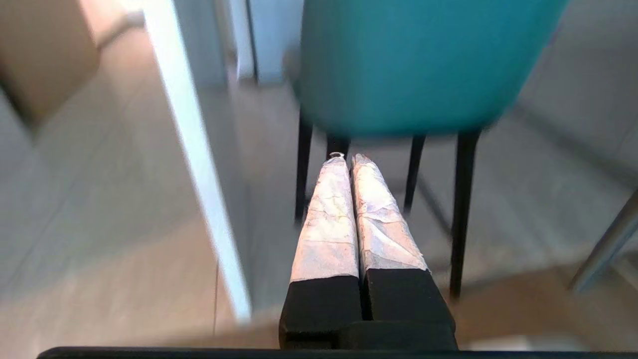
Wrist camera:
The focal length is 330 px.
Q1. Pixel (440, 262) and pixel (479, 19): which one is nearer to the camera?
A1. Pixel (479, 19)

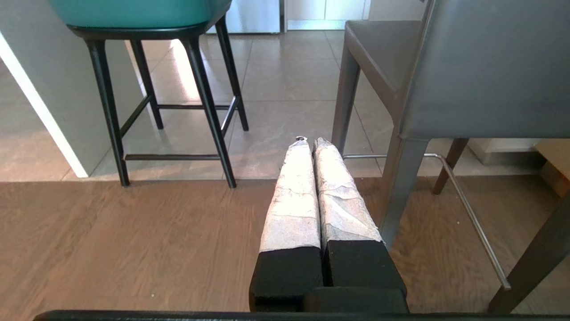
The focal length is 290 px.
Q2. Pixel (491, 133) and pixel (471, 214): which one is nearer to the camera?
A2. Pixel (491, 133)

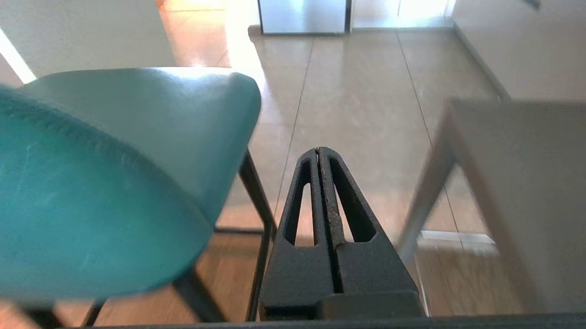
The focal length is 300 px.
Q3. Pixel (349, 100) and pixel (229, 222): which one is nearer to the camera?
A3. Pixel (229, 222)

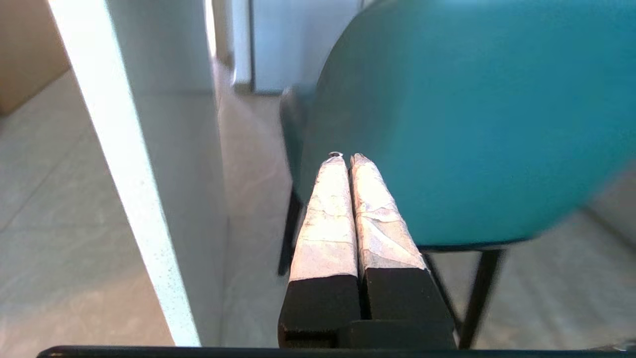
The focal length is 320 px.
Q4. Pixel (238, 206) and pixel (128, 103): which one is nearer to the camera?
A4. Pixel (128, 103)

